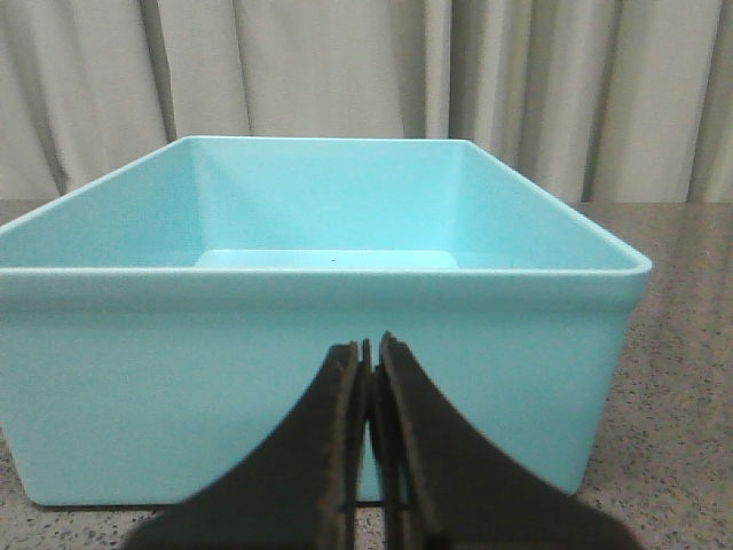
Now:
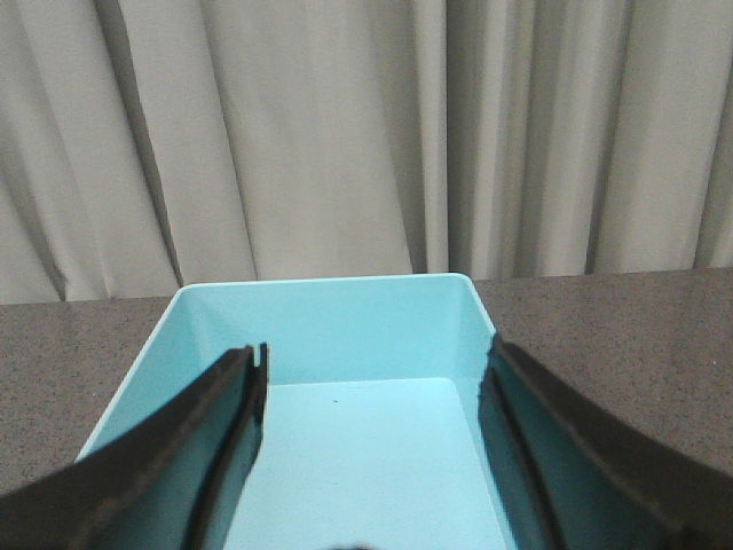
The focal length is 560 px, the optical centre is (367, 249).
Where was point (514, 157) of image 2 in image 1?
[516, 81]
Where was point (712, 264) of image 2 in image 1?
[705, 199]
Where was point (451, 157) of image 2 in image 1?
[455, 77]
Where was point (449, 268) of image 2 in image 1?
hidden
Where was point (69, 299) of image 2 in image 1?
hidden
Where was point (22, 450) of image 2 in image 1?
hidden
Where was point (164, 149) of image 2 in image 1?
[175, 38]
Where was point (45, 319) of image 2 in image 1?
hidden
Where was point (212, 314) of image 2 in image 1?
[215, 167]
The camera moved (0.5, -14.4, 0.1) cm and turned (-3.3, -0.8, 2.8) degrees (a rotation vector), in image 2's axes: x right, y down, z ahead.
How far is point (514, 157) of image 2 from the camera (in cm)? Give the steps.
In image 1: (516, 81)
Lens distortion: small
Corrected for the turn = (516, 81) rotated by (3.3, 0.8, -2.8) degrees = (518, 37)
Parallax in y = 37 - 157 = -120 px
Pixels from centre = 37 - 249 = -212 px
Depth = (focal length × move down - pixels from centre × move ahead) / parallax = (560 × (-14.4) - (-212) × 0.1) / (-120) = (-8064 - (-21.2)) / (-120) = -8042.8 / (-120) = 67.0 cm
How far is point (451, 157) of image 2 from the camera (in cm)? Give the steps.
In image 1: (455, 77)
Lens distortion: small
Corrected for the turn = (455, 77) rotated by (3.3, 0.8, -2.8) degrees = (455, 36)
Parallax in y = 36 - 157 = -121 px
Pixels from centre = 36 - 249 = -213 px
Depth = (focal length × move down - pixels from centre × move ahead) / parallax = (560 × (-14.4) - (-213) × 0.1) / (-121) = (-8064 - (-21.3)) / (-121) = -8042.7 / (-121) = 66.5 cm
